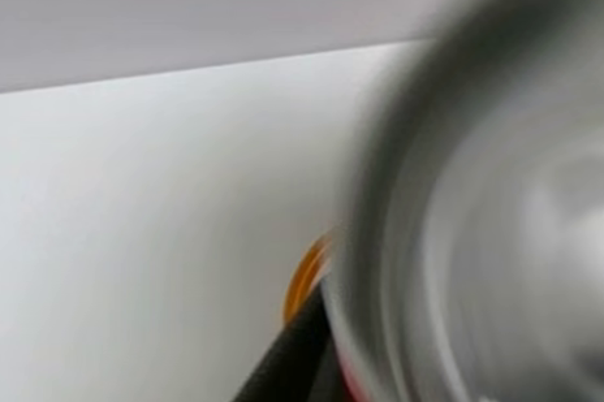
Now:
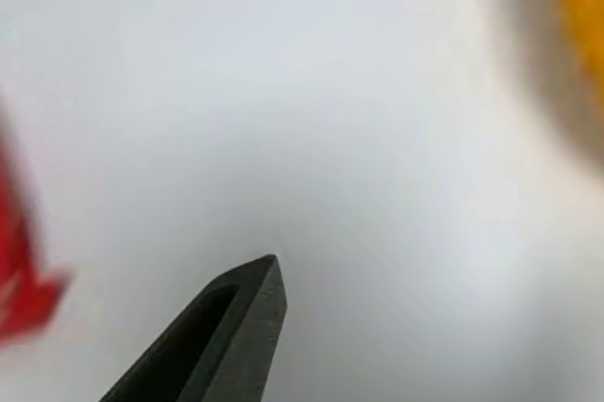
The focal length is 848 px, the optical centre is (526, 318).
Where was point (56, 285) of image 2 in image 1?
out of view
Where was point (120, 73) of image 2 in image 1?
out of view
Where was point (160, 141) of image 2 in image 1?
out of view
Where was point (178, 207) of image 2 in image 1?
out of view
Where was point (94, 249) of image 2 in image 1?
out of view
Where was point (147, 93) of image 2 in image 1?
out of view
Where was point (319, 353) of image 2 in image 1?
out of view
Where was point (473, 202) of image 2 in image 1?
out of view
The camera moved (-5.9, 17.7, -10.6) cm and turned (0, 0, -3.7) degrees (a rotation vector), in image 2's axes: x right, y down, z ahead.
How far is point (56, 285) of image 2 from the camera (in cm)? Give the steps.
In image 1: out of view, so can't triangulate
Estimated depth: about 26.5 cm
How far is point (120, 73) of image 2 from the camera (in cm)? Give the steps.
In image 1: out of view, so can't triangulate
Estimated depth: about 29.3 cm
